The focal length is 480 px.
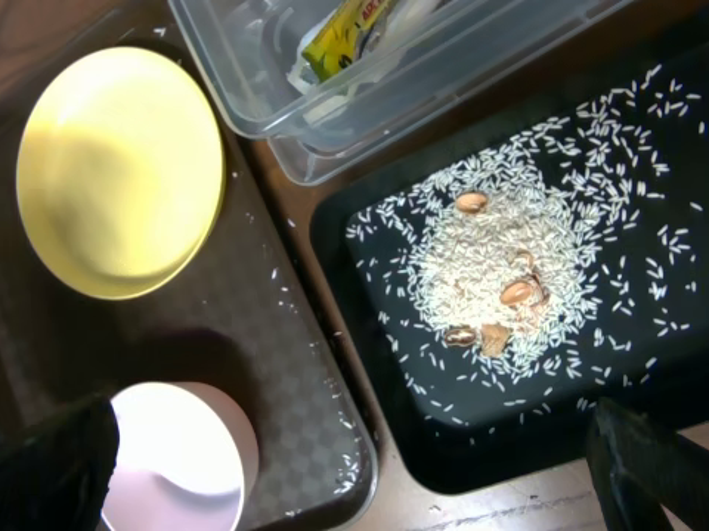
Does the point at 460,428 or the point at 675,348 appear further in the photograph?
the point at 460,428

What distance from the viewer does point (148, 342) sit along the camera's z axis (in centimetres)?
36.3

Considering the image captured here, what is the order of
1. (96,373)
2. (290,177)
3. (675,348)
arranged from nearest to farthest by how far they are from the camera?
(675,348) → (290,177) → (96,373)

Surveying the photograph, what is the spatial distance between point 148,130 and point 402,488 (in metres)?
0.315

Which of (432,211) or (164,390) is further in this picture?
(164,390)

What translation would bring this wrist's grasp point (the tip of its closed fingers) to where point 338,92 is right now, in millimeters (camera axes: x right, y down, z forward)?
(-6, -120, 141)

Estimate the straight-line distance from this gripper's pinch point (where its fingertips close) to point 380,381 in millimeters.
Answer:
214

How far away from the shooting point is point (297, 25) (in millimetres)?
326

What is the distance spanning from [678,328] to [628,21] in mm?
177

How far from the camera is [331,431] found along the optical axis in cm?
32.5

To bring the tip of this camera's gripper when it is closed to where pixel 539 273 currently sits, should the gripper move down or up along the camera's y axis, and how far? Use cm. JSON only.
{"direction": "up", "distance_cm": 3.0}

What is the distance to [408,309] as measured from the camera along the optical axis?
308 mm

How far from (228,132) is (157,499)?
0.891 feet

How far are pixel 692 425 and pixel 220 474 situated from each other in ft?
0.968

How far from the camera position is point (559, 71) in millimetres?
284

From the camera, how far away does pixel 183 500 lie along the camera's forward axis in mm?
346

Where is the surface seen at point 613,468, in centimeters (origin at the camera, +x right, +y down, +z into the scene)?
(4.6, 3.6, 8.6)

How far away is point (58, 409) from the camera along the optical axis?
38.7cm

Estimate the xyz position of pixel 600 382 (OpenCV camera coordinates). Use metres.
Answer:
(0.142, 0.068, 0.279)

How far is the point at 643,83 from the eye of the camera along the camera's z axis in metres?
0.271

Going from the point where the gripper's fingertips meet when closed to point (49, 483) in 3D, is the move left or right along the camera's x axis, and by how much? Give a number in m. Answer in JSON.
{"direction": "left", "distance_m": 0.047}

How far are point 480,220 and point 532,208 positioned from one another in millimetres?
30

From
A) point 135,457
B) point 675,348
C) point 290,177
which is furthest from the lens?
point 135,457

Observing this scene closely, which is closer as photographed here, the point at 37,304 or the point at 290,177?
the point at 290,177

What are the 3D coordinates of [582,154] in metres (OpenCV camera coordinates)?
(0.133, -0.065, 0.280)

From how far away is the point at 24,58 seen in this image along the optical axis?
0.396 metres

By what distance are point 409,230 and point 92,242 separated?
0.251 m
